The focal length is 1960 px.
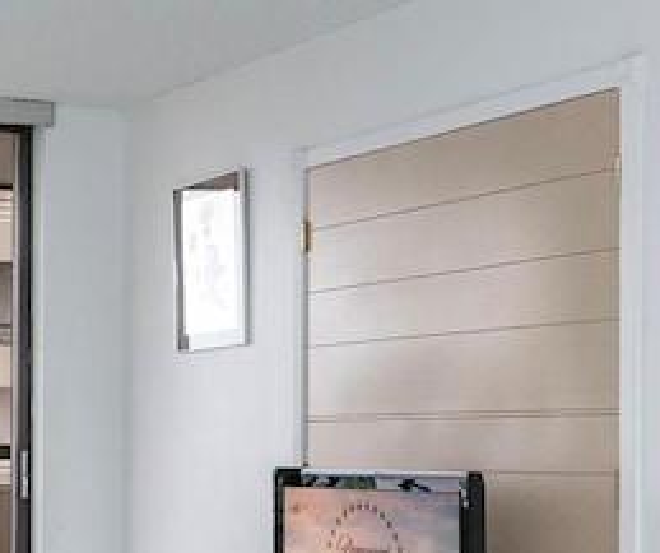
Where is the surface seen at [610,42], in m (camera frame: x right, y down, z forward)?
(0.71, -0.59, 5.07)

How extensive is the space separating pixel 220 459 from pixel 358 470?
1.48 meters

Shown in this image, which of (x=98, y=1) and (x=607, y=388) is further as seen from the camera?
(x=98, y=1)

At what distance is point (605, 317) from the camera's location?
501 centimetres

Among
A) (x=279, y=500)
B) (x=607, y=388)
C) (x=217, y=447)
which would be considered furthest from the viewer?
(x=217, y=447)

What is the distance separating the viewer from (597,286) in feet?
16.6

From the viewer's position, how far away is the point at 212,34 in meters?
6.46

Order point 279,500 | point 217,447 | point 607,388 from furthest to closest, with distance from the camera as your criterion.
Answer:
point 217,447 > point 279,500 > point 607,388

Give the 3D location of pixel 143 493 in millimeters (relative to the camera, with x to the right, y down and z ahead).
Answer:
(-735, 855, 7687)

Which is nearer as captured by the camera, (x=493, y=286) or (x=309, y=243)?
(x=493, y=286)

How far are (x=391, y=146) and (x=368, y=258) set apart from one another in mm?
357

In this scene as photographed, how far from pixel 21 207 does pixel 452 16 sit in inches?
109

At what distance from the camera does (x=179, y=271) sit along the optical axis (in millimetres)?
7335

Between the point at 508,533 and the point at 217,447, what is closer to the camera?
the point at 508,533

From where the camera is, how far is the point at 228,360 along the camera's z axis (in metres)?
6.98

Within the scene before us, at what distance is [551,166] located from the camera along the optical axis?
17.2ft

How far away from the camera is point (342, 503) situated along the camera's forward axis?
562 centimetres

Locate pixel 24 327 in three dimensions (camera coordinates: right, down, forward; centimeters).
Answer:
(-124, 21, 793)

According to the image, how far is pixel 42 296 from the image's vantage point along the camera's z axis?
7.86 m

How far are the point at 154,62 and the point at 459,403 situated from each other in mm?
2011

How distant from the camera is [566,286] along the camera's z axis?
5164 millimetres

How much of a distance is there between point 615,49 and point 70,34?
2.14 metres

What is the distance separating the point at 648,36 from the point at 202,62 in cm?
238
